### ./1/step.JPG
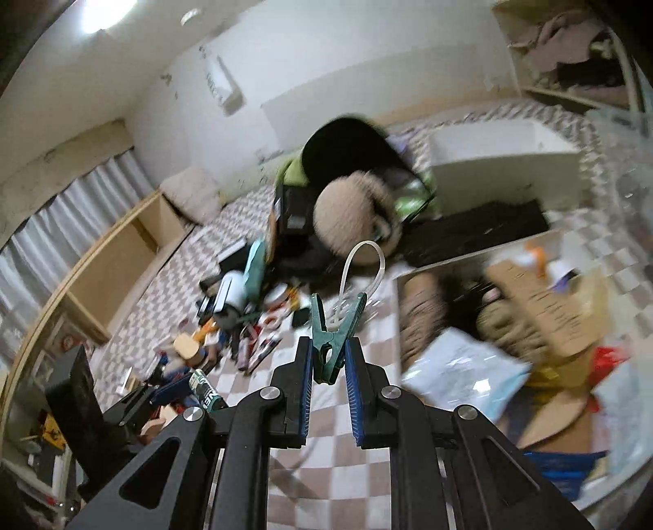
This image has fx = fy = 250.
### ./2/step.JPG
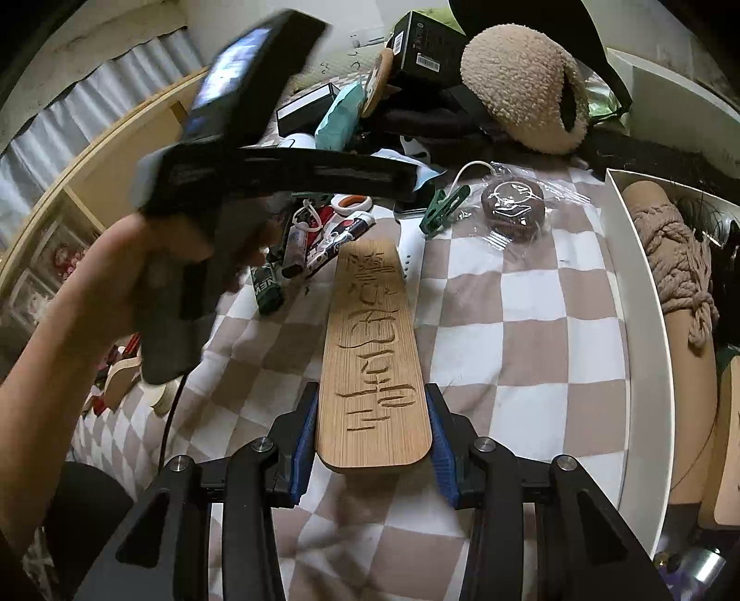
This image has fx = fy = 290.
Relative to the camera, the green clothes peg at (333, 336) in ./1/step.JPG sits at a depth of 124 millimetres.
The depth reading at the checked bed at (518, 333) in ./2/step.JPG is 142 millimetres.
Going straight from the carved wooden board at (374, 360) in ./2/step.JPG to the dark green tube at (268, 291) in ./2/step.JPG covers 142 millimetres.
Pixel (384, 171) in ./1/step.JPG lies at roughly 463 millimetres from the camera.
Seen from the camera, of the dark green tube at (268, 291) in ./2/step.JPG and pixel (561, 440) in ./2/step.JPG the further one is the dark green tube at (268, 291) in ./2/step.JPG.
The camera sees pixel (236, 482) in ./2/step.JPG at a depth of 58 millimetres.
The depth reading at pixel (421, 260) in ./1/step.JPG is 356 millimetres.
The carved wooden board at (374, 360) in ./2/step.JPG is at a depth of 117 millimetres.
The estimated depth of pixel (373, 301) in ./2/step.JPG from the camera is 143 millimetres.
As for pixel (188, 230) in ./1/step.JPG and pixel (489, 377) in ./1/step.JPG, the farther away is pixel (188, 230) in ./1/step.JPG.
